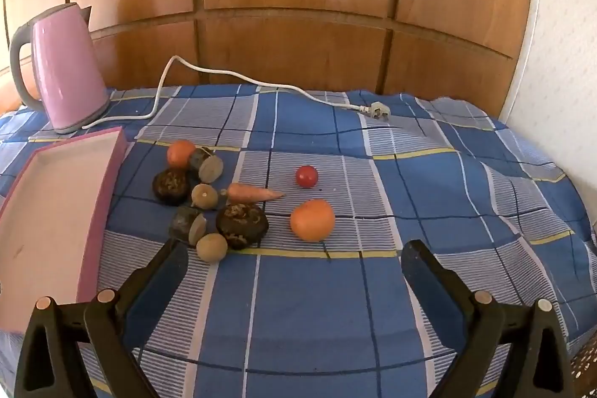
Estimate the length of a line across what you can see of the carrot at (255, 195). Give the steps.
Real span ≈ 5.7 cm
Opposite edges: (221, 190), (274, 199)
Apparent span = √((274 - 221)² + (199 - 190)²) = 54 px
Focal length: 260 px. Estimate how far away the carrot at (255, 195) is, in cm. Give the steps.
Depth = focal length × real span / apparent span = 260 × 5.7 / 54 = 27.4 cm
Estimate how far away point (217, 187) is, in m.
0.283
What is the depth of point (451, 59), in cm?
46.6
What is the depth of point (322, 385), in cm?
12.6
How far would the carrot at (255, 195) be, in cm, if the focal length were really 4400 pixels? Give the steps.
Depth = focal length × real span / apparent span = 4400 × 5.7 / 54 = 464.4 cm
